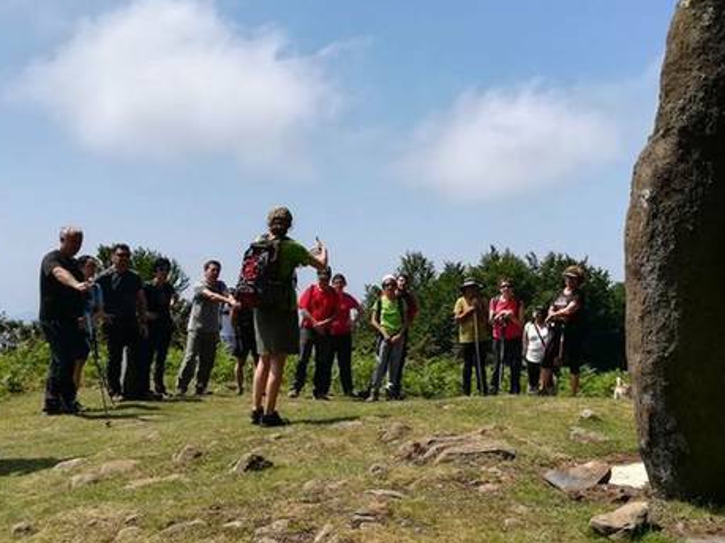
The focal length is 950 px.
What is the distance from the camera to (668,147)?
261 inches

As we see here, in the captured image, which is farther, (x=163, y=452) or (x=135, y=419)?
(x=135, y=419)

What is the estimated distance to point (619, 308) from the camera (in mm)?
49361

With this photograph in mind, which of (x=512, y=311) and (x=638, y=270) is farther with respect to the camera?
(x=512, y=311)

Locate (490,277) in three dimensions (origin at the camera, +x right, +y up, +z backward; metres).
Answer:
(6.44, -0.28, -47.29)

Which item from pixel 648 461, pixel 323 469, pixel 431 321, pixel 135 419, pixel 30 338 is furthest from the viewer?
pixel 431 321

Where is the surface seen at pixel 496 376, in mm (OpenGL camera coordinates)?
(2204, -1724, -15436)

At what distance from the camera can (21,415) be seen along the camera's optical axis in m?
13.2

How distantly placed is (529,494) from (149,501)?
289 cm

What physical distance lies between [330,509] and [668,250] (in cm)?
297

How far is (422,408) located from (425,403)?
79 centimetres

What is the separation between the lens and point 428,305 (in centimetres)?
4491

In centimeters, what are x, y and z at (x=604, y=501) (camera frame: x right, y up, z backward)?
(175, -166, -677)

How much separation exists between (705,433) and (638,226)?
1525 millimetres

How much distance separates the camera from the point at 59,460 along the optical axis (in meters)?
9.58

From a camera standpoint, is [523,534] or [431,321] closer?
[523,534]

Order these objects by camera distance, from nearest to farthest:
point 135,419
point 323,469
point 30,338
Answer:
point 323,469, point 135,419, point 30,338

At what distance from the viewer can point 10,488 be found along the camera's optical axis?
8452mm

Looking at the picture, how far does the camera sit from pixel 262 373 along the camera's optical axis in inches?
397

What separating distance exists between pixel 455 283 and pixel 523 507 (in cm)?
4202

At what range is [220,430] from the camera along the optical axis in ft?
33.0

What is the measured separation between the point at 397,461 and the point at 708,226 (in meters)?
3.35

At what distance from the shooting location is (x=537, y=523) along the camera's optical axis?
20.4 feet
